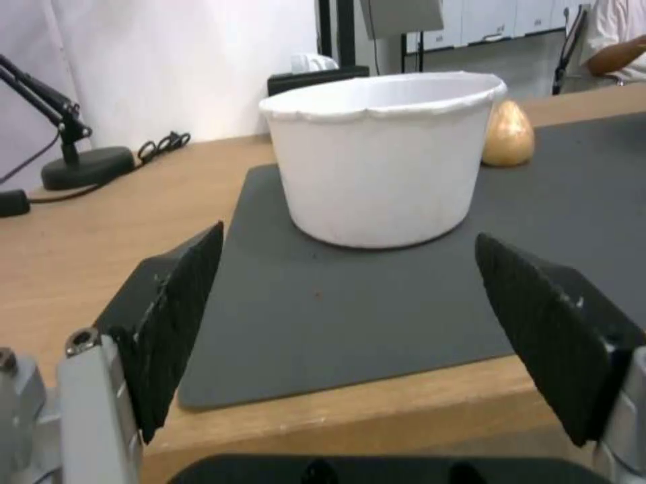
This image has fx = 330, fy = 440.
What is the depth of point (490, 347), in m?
0.20
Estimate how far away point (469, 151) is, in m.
0.28
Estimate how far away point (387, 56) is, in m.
2.81
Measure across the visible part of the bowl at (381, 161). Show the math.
Physical size: about 18.4 cm
Edge pixels: (279, 171), (482, 153)
Size in the image = sqrt((482 - 279)^2 + (171 - 153)^2) = 204 px
